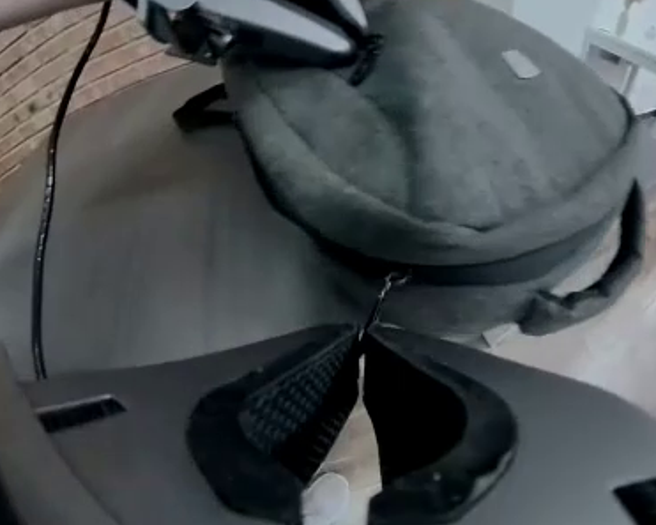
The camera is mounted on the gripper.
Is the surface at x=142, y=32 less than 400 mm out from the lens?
No.
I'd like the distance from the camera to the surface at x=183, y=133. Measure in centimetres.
Roughly 33.1 cm.
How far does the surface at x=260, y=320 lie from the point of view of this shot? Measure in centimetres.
Roughly 16.8 cm.
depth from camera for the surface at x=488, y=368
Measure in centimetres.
Roughly 7.2 cm.
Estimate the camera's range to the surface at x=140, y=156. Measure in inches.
Roughly 12.4 in.
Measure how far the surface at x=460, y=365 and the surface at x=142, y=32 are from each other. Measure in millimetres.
Roughly 926 mm.
